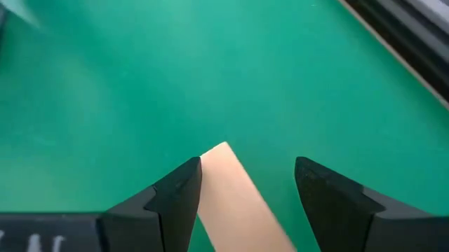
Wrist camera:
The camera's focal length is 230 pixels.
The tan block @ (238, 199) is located 24 mm from the end effector's fingertips.
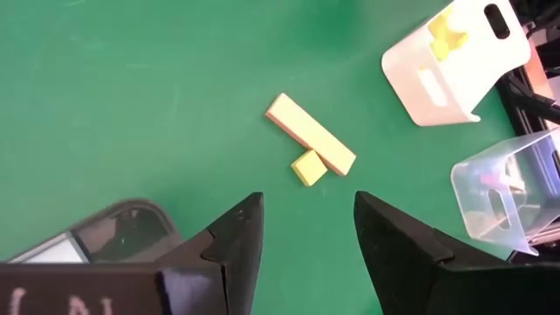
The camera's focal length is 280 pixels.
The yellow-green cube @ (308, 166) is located 215 mm from the end effector's fingertips.
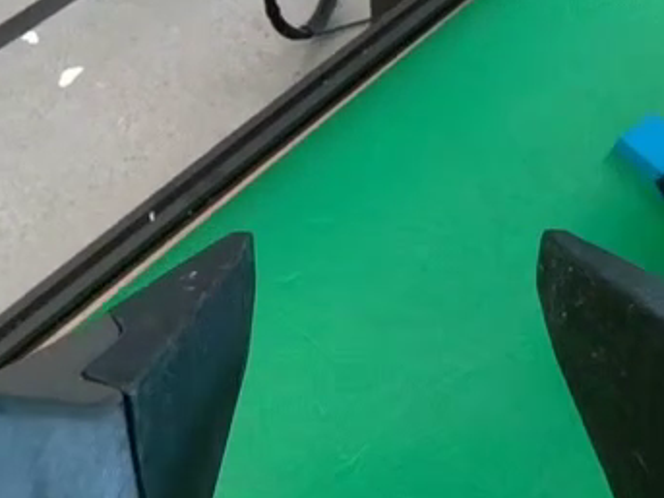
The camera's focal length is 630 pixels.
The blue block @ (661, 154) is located 297 mm from the end effector's fingertips.
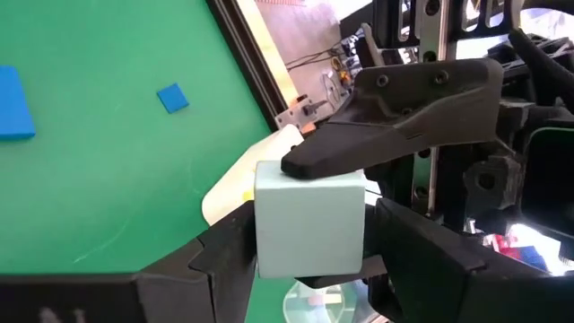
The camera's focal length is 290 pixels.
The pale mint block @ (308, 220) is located 25 mm from the end effector's fingertips.
